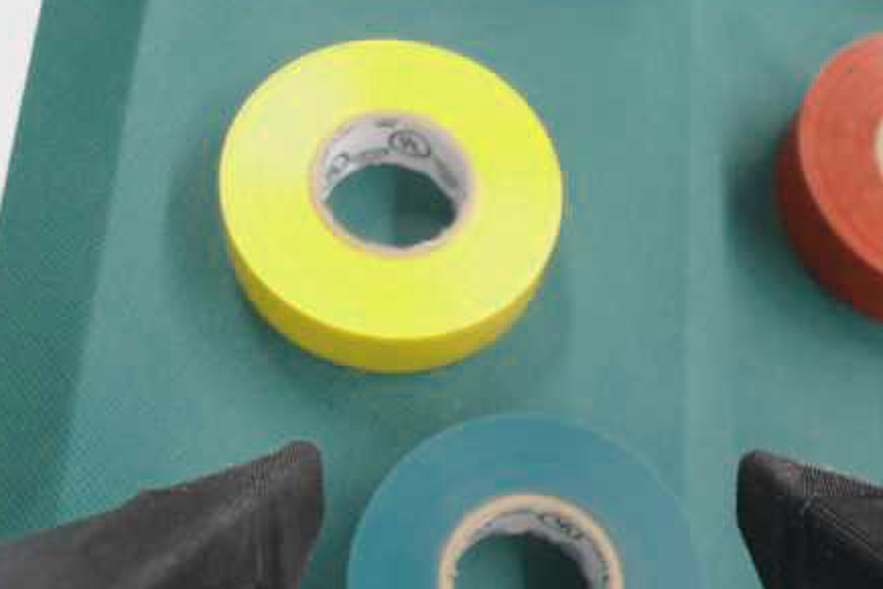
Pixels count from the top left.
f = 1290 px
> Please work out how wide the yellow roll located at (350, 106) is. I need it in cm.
7.2
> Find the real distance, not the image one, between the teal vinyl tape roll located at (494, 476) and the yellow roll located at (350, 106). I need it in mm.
90
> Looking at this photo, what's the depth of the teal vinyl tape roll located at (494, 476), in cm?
25.9
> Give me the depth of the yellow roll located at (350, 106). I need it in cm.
28.4
